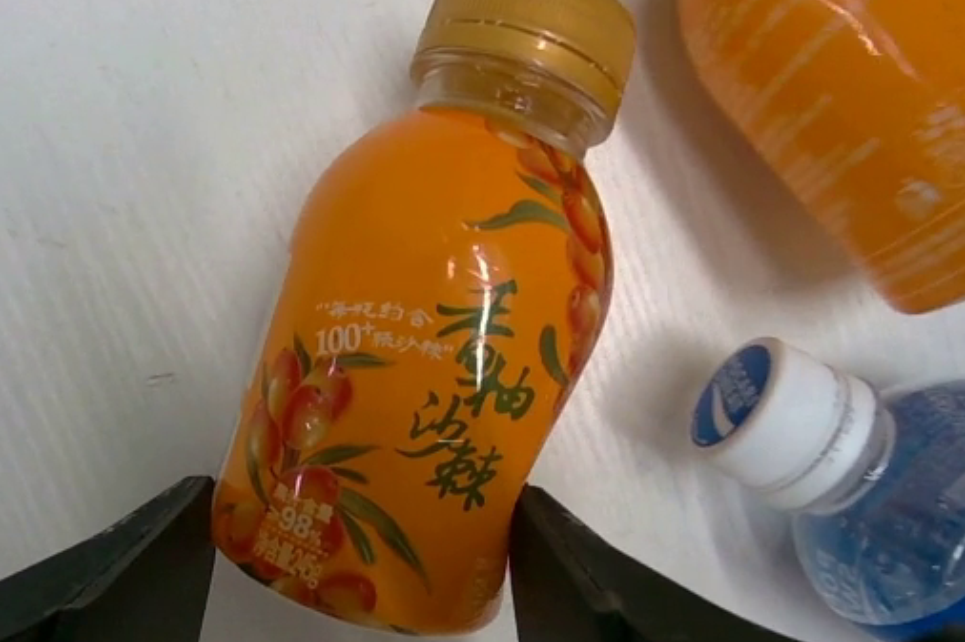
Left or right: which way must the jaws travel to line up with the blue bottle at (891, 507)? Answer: right
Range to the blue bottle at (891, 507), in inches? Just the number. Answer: 6.0
